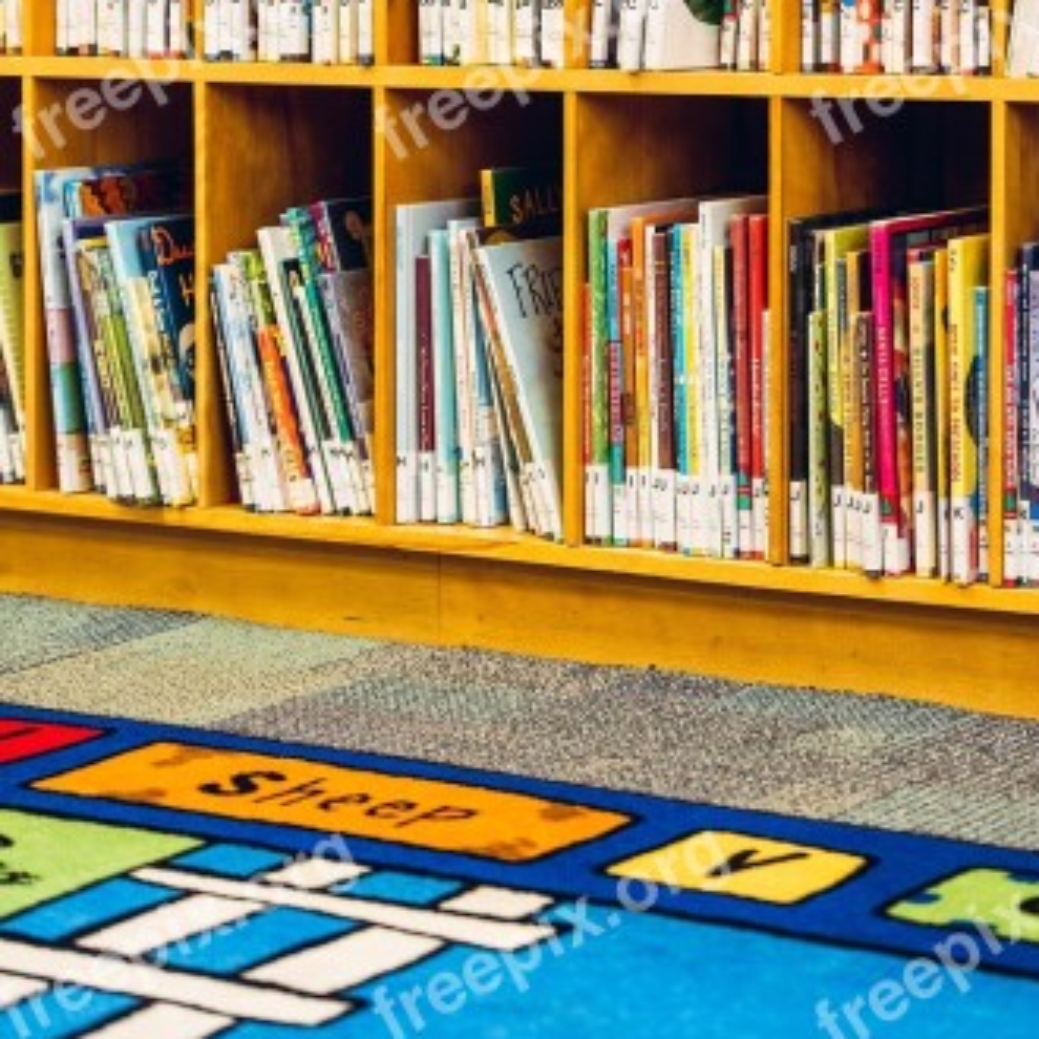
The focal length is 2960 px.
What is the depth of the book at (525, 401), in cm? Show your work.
Endpoints: (529, 237), (529, 532)
Physical span ~ 32.7 cm
Span in the image = 532 - 237 = 295 px
Distance = focal length * physical span / span in the image = 2960 * 32.7 / 295 = 328.1 cm
